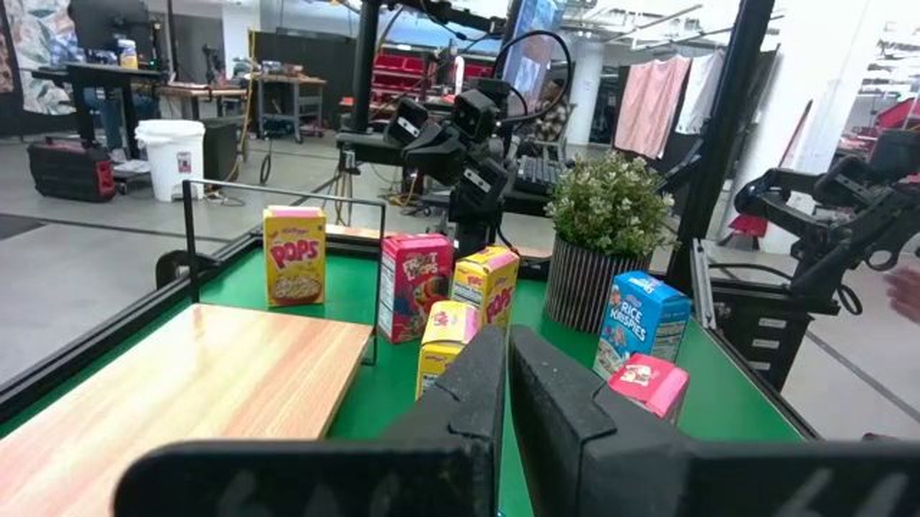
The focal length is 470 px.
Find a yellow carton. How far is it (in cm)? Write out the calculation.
Position in the image: (292, 223)
Endpoints: (294, 207), (294, 303)
Size in pixels = 303 - 207 = 96 px
True size ≈ 12.7 cm
Distance = focal length · true size / size in pixels = 470 · 12.7 / 96 = 62.2 cm
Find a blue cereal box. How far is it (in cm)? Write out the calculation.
Position in the image: (647, 315)
Endpoints: (604, 321), (680, 338)
Size in pixels = √((680 - 604)² + (338 - 321)²) = 78 px
True size ≈ 7.9 cm
Distance = focal length · true size / size in pixels = 470 · 7.9 / 78 = 47.6 cm
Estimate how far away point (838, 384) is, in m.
2.319
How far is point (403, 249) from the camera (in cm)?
51.7
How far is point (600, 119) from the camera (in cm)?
480.7
